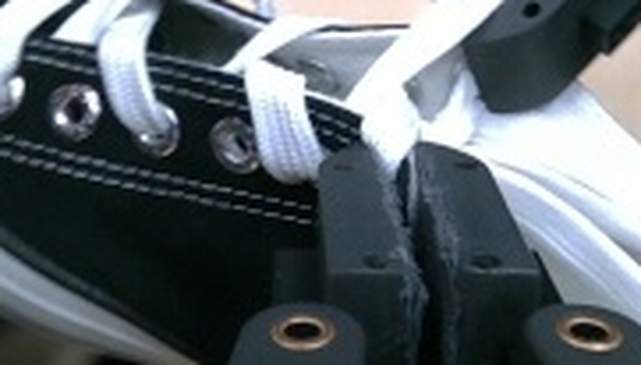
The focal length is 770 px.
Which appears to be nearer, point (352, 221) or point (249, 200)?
point (352, 221)

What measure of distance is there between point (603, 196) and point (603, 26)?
0.094 feet

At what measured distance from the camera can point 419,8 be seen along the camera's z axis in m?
0.45

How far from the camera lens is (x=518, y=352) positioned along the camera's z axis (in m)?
0.07

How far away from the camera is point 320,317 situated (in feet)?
0.24

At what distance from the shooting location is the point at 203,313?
0.416 feet

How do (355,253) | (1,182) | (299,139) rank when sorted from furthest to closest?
1. (1,182)
2. (299,139)
3. (355,253)

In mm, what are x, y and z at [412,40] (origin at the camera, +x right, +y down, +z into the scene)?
(15, -23, 122)

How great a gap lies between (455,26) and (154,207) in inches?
2.21

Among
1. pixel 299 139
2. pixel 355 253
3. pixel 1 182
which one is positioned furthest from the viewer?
pixel 1 182

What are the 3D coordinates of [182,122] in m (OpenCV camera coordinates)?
(-0.021, -0.009, 0.118)

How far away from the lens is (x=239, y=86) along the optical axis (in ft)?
0.37

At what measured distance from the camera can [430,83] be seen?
0.413ft

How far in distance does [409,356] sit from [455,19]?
61 millimetres

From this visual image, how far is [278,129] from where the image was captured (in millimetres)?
110

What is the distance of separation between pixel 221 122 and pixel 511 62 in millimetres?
46

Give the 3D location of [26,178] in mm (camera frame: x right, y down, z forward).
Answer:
(-50, -1, 130)

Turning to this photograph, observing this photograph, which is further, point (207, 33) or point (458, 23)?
point (207, 33)

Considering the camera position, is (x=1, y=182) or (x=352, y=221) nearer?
(x=352, y=221)

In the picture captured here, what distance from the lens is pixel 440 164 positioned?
10.0 centimetres

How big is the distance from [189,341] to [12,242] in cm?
3.5

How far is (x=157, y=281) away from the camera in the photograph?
0.420 feet
